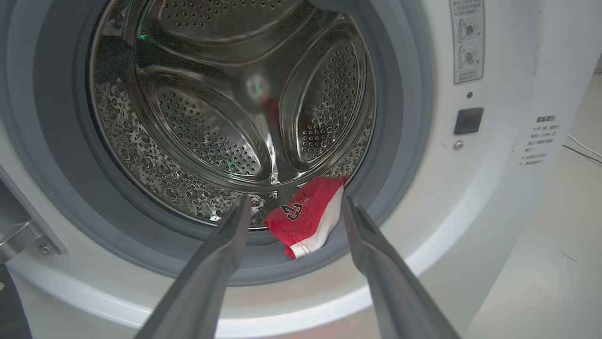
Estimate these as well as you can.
The range from the camera to point (181,80) is 18.7 inches.
The segment joining point (181,80) and point (309,32) has a length of 11.1 inches.
The range from the camera to point (476,42) is 5.5 inches.
Taking point (441,235) as the reference, point (152,300) is farther away by 1.6 inches.
In camera coordinates, point (310,37) has a depth of 17.6 inches.
